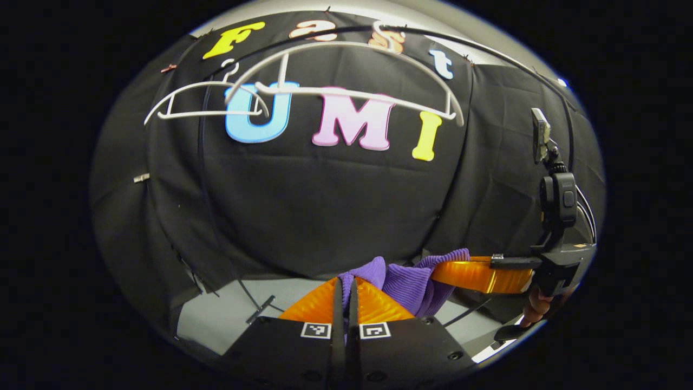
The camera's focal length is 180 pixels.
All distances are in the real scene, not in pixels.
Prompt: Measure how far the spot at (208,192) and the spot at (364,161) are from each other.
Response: 76.3 cm

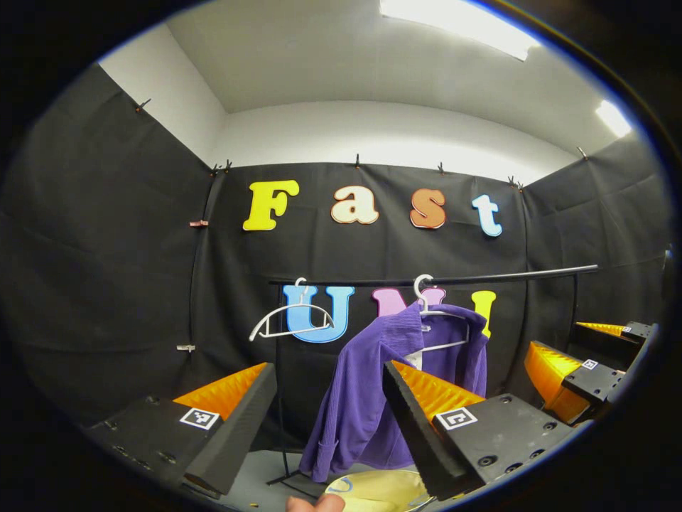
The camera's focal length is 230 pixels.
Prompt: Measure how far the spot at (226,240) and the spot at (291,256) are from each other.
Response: 35.9 cm

